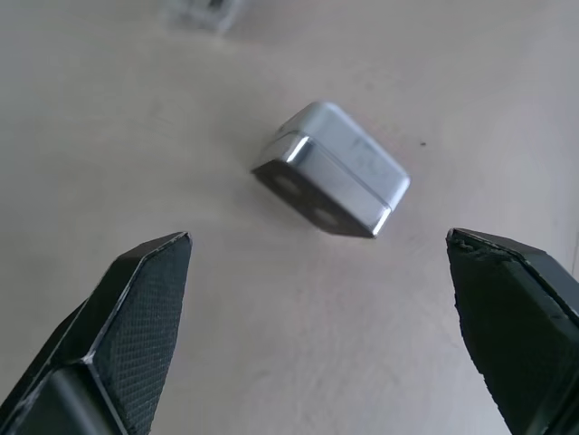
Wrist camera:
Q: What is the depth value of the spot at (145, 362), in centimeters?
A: 6.9 centimeters
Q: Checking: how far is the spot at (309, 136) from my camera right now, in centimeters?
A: 10.2 centimeters
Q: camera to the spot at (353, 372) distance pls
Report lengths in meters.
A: 0.139 meters
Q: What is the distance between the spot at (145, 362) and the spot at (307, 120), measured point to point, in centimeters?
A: 7.4 centimeters
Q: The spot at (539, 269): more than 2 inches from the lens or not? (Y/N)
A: Y
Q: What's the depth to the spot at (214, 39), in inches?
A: 5.0 inches
